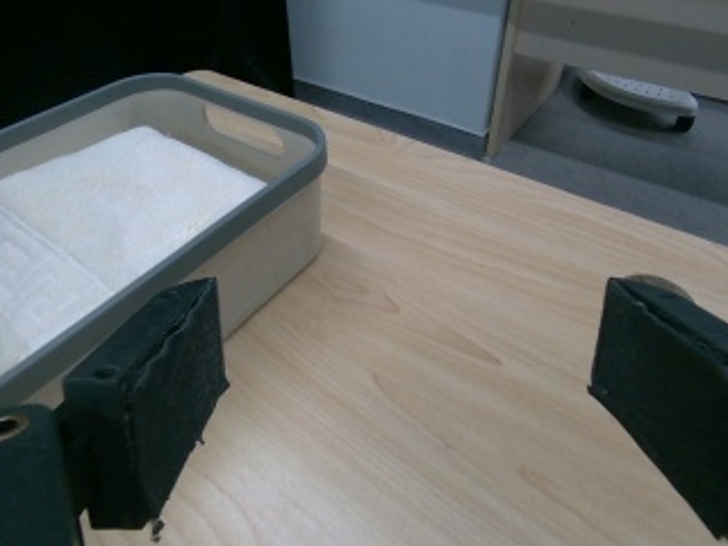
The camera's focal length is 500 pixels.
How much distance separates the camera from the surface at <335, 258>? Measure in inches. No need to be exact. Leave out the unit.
14
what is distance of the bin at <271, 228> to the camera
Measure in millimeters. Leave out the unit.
285
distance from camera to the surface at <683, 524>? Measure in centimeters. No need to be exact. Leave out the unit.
22
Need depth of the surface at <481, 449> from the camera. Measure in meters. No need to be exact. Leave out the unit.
0.25
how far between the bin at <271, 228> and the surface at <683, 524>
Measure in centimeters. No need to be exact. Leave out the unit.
25
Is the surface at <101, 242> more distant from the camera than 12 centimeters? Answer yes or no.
yes
